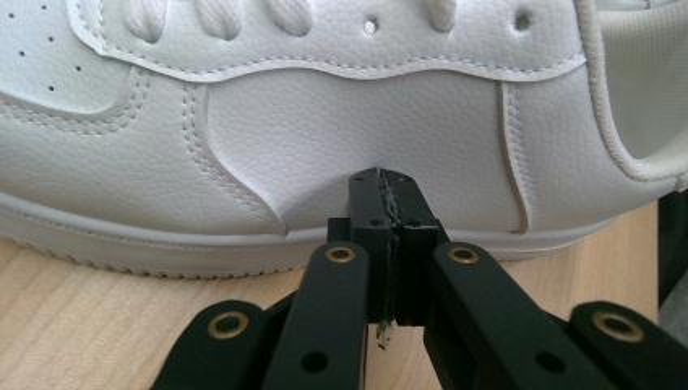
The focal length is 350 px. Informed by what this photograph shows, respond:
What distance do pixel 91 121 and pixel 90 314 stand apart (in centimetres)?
5.9

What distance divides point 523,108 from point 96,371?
0.466ft

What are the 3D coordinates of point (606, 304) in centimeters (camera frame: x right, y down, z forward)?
(4.7, 2.0, 6.2)

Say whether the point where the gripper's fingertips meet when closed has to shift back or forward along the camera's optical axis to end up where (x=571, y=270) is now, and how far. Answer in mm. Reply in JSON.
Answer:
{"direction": "forward", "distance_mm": 62}

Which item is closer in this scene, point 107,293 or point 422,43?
point 422,43

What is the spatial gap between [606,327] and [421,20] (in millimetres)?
72

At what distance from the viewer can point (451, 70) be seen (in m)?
0.087

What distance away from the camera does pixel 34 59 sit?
89 mm

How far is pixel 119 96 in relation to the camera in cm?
9.3

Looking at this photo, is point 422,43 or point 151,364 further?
point 151,364

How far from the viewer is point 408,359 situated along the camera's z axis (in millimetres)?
131

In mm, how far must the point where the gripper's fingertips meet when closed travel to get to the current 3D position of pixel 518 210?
60

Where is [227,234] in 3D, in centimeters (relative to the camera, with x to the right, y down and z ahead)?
(-3.8, 1.3, 11.5)

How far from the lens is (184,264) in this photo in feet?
0.377

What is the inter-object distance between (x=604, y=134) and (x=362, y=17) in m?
0.075

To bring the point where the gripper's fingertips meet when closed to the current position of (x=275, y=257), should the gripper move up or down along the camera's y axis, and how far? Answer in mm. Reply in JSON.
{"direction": "down", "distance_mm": 18}

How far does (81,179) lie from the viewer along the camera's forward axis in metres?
0.098

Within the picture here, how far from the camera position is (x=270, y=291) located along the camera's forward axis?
4.61 inches

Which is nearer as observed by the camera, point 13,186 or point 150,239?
point 13,186

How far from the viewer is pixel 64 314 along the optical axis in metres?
0.106

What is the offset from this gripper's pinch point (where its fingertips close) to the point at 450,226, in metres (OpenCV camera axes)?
(0.027, 0.009, 0.012)

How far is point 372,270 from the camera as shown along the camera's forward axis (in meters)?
0.081

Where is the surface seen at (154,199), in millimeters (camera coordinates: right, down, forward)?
(-56, 1, 104)

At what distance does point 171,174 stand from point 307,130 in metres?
0.042

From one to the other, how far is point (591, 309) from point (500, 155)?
0.066m
